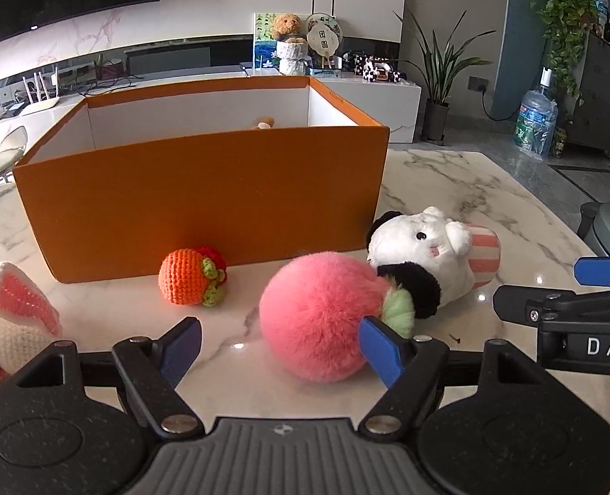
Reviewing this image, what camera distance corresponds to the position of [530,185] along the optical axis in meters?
1.460

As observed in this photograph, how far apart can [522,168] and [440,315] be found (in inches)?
71.45

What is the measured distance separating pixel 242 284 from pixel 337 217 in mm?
97

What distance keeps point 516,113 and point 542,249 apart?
2.300 metres

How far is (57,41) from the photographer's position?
1101 mm

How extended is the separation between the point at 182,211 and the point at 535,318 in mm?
236

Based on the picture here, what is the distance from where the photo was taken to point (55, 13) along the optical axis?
941mm

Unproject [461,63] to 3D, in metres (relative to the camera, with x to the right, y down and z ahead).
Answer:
(0.768, -0.871, 1.373)

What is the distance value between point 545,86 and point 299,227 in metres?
2.252

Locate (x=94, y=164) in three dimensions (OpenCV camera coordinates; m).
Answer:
(-0.146, -0.058, 0.204)

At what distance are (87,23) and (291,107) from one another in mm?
1457

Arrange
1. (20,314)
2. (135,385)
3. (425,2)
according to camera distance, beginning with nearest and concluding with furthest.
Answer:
1. (135,385)
2. (20,314)
3. (425,2)

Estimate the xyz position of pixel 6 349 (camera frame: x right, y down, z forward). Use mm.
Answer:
(-187, 67, 151)

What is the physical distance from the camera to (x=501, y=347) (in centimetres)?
8.6

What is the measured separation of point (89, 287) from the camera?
257mm

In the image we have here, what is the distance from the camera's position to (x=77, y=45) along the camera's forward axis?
1158 mm

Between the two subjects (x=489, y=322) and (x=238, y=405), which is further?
(x=489, y=322)

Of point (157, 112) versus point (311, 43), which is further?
point (311, 43)

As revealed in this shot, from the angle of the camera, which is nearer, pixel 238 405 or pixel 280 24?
pixel 238 405

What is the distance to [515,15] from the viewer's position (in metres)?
1.534

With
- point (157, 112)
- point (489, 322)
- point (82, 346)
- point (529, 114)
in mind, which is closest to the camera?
point (82, 346)

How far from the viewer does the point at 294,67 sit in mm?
1393

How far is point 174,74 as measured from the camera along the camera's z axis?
4.636 ft
